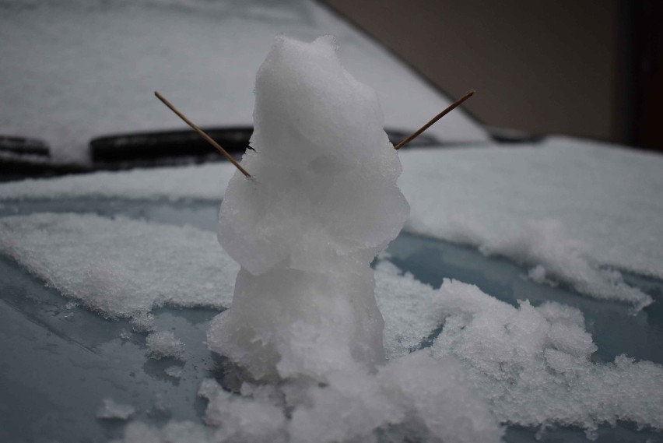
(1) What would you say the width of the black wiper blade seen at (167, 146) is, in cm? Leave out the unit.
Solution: 2.8
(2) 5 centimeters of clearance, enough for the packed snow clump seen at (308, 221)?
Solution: Nope
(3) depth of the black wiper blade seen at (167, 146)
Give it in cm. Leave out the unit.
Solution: 73.7
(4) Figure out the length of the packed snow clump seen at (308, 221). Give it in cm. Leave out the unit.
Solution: 16.6
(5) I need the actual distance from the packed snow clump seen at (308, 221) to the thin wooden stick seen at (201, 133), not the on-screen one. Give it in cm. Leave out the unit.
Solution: 6.9
